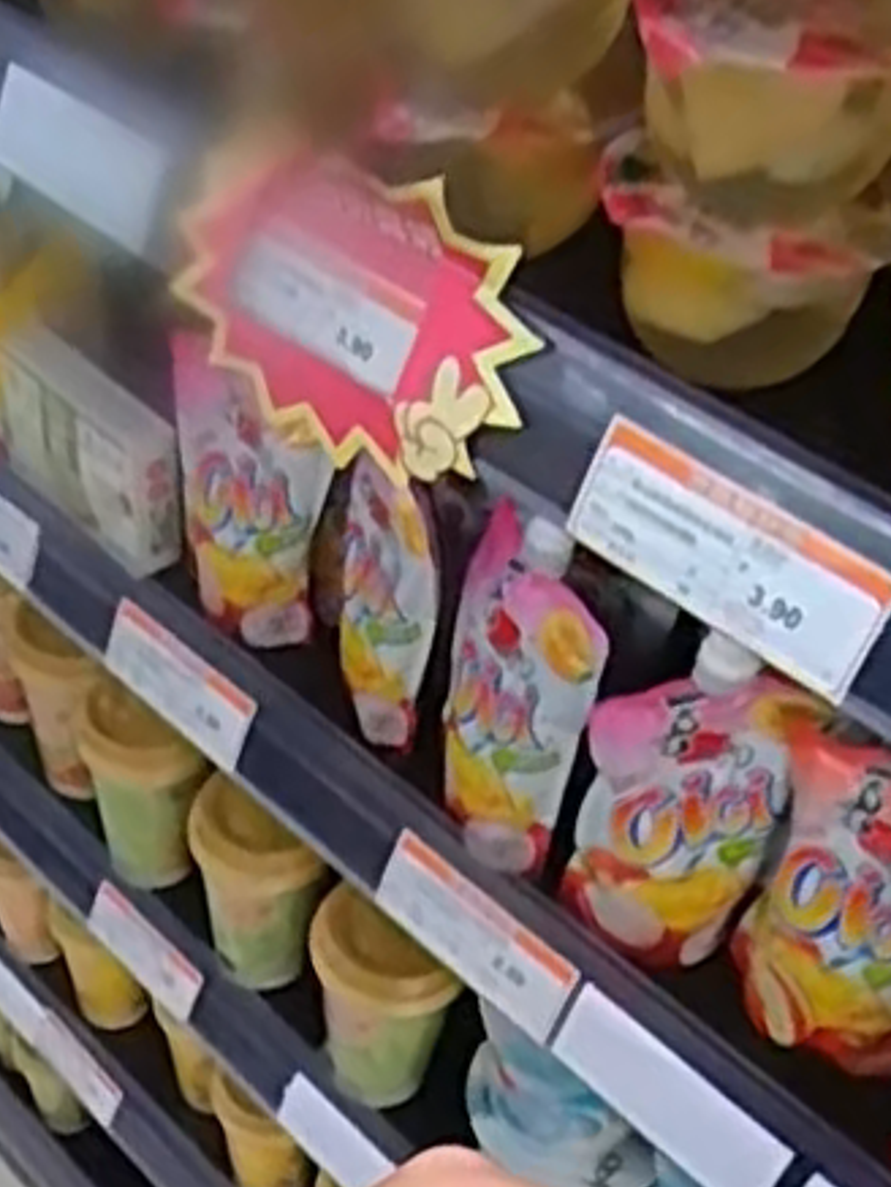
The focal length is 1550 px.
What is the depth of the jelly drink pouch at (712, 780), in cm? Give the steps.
Edge pixels: (738, 643), (610, 944)
True size ≈ 11.8 cm
Size in pixels = √((738 - 610)² + (944 - 643)²) = 327 px
Distance = focal length × true size / size in pixels = 1550 × 11.8 / 327 = 55.9 cm
